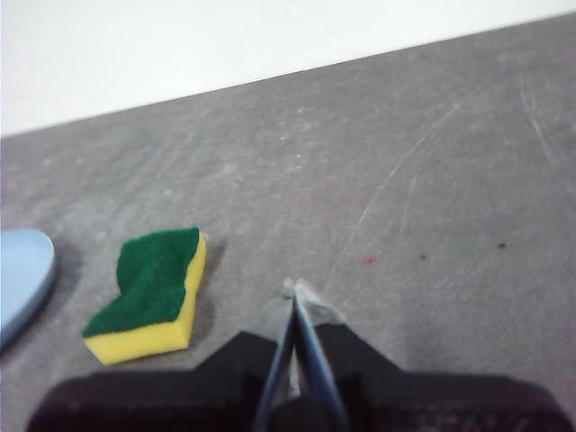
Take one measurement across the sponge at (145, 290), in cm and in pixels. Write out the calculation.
Real span ~ 10.3 cm
Opposite edges: (131, 359), (157, 232)
Span in pixels = sqrt((157 - 131)**2 + (359 - 232)**2) = 130 px
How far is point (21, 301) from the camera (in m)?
0.352
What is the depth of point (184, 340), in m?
0.269
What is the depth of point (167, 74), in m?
0.768
